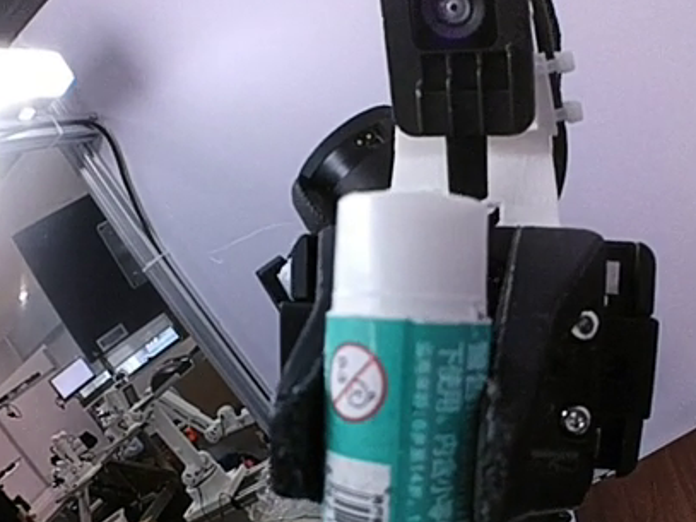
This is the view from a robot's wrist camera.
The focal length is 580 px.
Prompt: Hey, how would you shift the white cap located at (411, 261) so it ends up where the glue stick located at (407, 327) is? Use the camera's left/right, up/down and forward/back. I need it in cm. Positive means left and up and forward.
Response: 0.1, -0.8, -0.1

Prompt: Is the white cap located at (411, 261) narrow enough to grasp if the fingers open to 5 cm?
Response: Yes.

